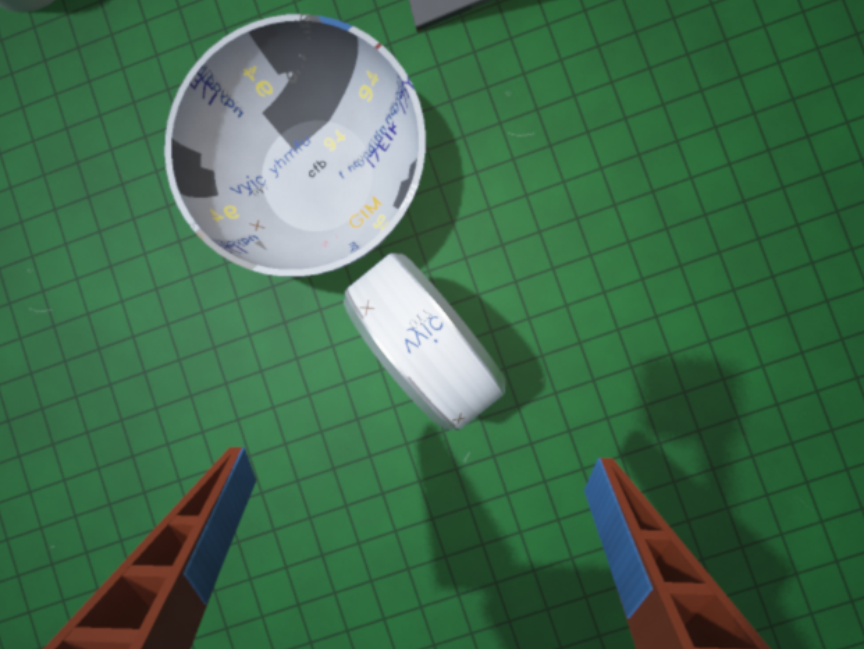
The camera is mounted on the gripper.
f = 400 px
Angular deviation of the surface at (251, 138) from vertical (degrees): 51
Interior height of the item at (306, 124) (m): 0.04
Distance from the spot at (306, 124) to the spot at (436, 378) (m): 0.18
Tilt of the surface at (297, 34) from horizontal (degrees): 74
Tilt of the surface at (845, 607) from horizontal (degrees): 0
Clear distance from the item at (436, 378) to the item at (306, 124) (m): 0.01
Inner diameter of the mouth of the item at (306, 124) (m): 0.13
